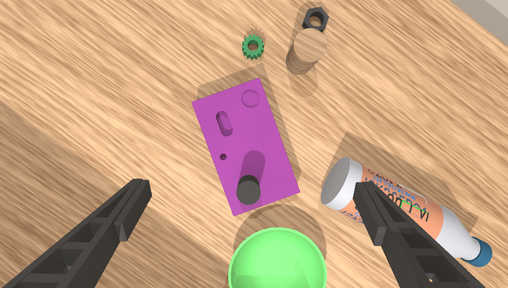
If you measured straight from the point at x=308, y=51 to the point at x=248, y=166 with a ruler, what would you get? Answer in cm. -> 13.5
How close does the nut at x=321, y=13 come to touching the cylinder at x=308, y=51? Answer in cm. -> 1.6
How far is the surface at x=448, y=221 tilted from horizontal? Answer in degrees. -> 34
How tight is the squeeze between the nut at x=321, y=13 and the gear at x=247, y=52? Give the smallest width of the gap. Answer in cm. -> 5.2
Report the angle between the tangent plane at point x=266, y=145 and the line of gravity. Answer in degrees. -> 90
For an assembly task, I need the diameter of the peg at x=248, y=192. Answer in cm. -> 2.4
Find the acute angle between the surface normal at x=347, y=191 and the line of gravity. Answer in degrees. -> 8
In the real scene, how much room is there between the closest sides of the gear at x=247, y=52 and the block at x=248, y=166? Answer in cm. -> 2.6
